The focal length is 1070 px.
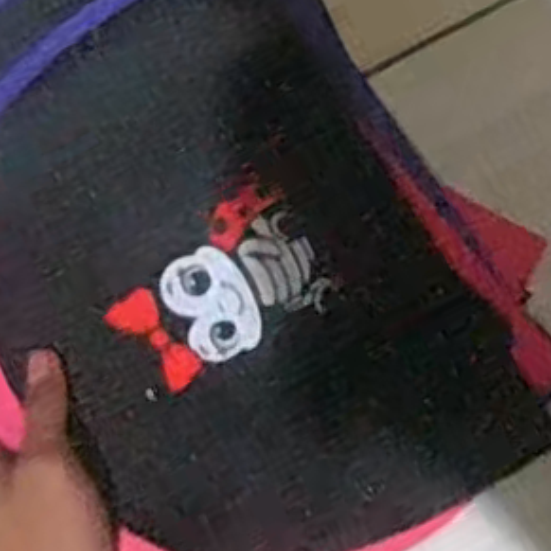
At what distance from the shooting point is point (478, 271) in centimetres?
53.1

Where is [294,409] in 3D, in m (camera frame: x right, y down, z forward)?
(0.009, 0.063, 0.519)

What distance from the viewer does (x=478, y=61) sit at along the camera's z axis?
542mm

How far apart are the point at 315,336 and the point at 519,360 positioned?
101mm

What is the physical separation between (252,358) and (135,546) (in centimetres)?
9.9

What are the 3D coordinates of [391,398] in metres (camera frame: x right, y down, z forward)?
(0.056, 0.059, 0.524)

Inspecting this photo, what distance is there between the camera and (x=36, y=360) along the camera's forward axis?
506 millimetres

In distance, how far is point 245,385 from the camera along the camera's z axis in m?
0.517

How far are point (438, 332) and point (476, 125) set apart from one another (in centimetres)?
10.7

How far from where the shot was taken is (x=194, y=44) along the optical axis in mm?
539

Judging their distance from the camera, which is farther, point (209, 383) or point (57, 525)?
point (209, 383)

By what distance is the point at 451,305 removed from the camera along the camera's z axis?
1.735 feet

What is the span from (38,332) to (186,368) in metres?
0.071

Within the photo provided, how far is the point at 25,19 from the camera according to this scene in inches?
21.34

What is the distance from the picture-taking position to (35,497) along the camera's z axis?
458mm

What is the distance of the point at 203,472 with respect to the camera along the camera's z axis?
1.655ft

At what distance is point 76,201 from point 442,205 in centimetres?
18.1

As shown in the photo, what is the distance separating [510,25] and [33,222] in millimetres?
261

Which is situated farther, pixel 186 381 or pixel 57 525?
pixel 186 381

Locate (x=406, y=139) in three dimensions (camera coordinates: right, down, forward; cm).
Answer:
(6.6, -6.9, 53.8)
